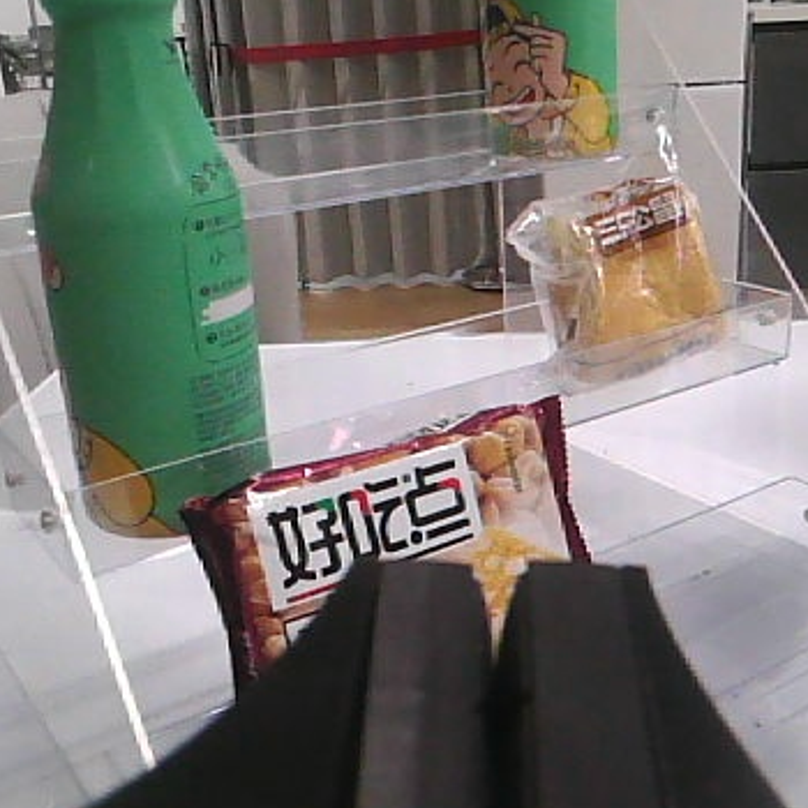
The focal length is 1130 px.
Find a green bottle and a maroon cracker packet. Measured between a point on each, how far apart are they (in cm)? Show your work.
Green bottle: at (144, 252), depth ≈ 35.0 cm
Maroon cracker packet: at (407, 541), depth ≈ 37.4 cm
Offset in the image plane ≈ 12.2 cm
Depth offset = 37.4 − 35.0 = 2.4 cm
Straight-line distance = √(offset in the image plane² + depth offset²) = √(12.2² + 2.4²) = 12.4 cm
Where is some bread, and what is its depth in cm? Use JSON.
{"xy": [631, 280], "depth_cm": 49.5}
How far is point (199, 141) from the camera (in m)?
0.36
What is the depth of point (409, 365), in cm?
87.8
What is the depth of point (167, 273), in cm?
35.5
